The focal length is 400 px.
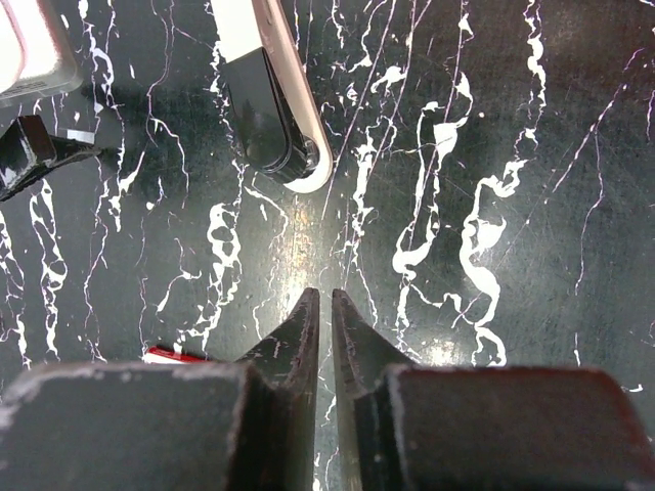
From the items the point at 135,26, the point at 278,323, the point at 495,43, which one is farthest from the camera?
the point at 135,26

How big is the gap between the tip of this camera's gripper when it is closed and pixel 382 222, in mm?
112

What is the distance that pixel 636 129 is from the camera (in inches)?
8.21

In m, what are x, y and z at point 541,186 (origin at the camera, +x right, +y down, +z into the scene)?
(0.118, -0.036, 0.224)

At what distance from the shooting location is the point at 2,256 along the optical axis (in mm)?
339

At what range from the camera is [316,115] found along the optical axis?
248mm

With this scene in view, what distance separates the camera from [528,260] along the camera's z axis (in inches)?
9.07

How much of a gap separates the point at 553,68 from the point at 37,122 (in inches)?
10.41

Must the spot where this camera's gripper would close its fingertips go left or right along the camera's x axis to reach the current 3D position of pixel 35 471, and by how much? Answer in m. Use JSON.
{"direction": "left", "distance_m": 0.020}

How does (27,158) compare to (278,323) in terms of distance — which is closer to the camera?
(278,323)

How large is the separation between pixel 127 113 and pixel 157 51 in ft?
0.159

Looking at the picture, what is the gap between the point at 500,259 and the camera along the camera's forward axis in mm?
234

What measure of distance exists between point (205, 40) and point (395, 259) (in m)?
0.192

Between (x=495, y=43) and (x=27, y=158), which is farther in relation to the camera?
(x=495, y=43)

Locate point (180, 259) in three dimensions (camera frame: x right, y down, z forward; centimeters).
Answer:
(-11.0, 0.7, 29.2)

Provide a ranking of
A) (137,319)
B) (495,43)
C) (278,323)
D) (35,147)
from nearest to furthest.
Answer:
(278,323) → (35,147) → (495,43) → (137,319)

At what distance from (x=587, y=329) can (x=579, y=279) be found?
0.097 feet

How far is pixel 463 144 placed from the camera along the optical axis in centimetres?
23.2

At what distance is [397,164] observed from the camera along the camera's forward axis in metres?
0.243

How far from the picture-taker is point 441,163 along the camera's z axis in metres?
0.236

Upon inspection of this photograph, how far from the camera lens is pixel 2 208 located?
33.2cm

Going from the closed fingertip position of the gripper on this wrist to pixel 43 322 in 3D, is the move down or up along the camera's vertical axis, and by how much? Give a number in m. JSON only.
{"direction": "down", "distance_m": 0.043}

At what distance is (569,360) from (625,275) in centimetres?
5.7

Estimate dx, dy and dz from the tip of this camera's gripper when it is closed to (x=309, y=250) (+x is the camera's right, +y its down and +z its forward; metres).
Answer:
(-0.013, -0.019, 0.116)

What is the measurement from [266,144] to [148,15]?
0.162 metres

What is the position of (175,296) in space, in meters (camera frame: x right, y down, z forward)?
(-0.116, 0.034, 0.297)

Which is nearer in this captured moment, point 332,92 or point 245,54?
point 245,54
